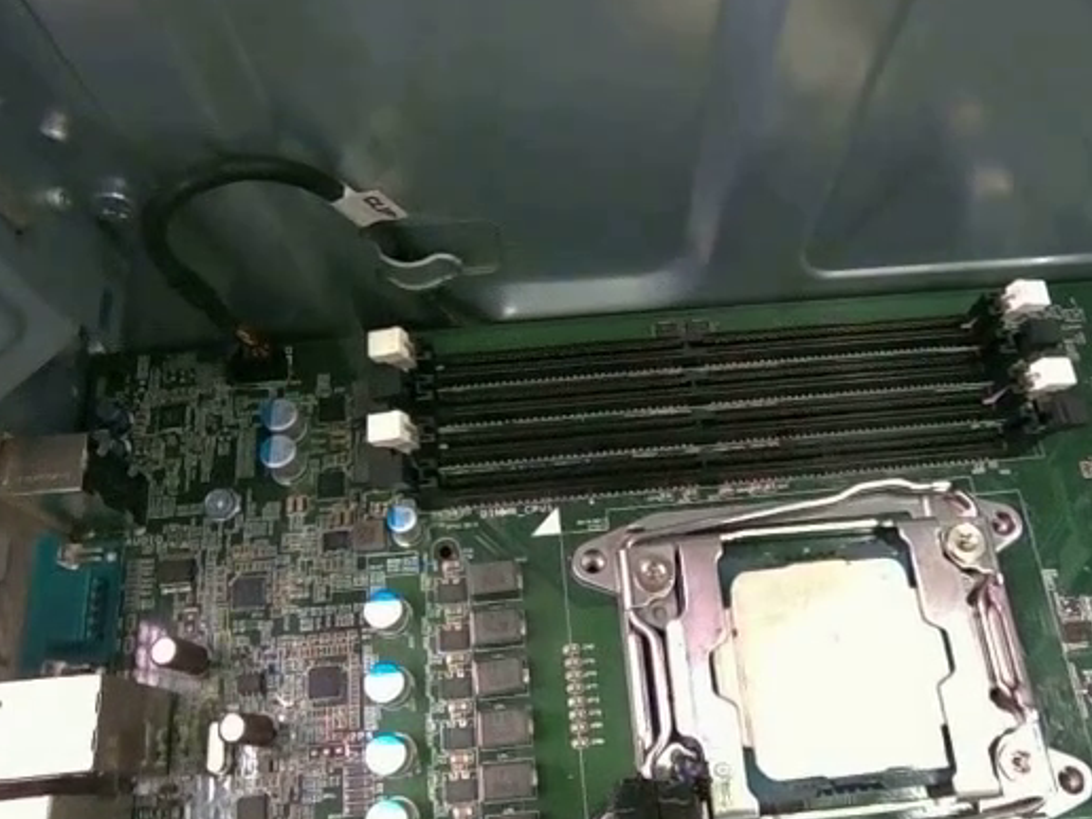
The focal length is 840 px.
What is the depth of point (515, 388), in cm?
20.0
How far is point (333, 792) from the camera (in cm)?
17.1
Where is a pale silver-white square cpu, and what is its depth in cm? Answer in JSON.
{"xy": [843, 665], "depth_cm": 17.4}
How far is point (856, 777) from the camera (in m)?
0.169
